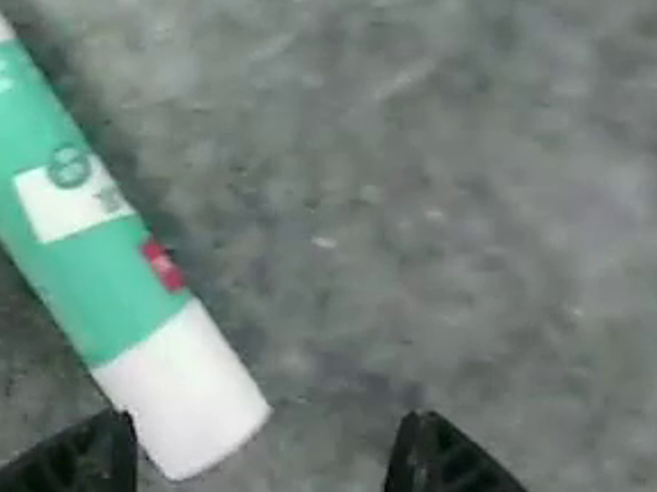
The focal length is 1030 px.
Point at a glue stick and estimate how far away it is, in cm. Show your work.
Position in the image: (60, 220)
Edge pixels: (14, 259), (117, 187)
Size in the image = √((117 - 14)² + (259 - 187)²) = 126 px
True size ≈ 1.9 cm
Distance = focal length · true size / size in the image = 1030 · 1.9 / 126 = 15.5 cm
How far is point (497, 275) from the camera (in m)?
0.17
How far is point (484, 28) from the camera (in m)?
0.16
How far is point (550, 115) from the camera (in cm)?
16.4
